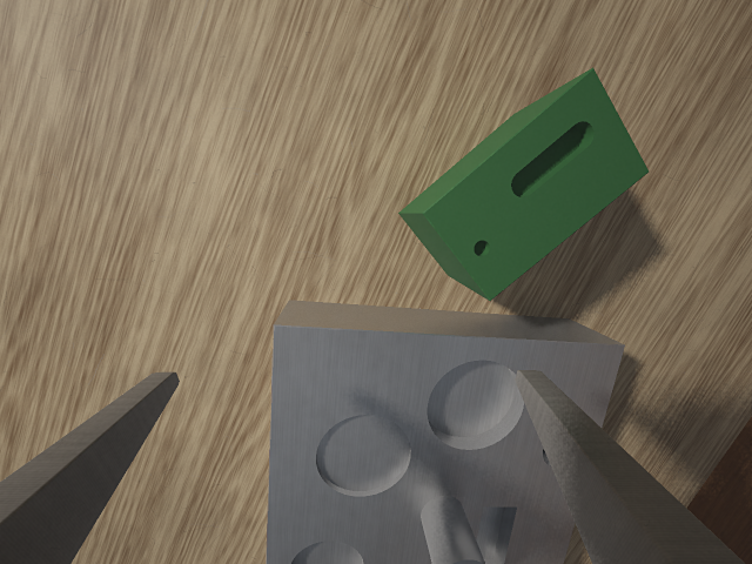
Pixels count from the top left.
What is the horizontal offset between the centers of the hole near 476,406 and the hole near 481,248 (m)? 0.083
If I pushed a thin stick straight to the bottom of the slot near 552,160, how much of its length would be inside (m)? 0.007
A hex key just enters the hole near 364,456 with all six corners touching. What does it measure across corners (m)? 0.049
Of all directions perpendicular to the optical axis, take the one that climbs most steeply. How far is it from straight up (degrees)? 76
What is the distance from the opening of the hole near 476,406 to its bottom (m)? 0.010
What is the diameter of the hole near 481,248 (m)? 0.007
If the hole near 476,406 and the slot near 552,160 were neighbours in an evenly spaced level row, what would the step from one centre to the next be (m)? 0.118
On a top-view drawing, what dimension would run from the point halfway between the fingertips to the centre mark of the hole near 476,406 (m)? 0.082
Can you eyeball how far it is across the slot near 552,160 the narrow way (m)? 0.010
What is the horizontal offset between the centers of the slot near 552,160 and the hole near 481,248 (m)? 0.043
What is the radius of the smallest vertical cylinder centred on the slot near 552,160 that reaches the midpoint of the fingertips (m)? 0.106
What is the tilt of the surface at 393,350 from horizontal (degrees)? 0
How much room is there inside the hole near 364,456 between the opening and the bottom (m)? 0.003
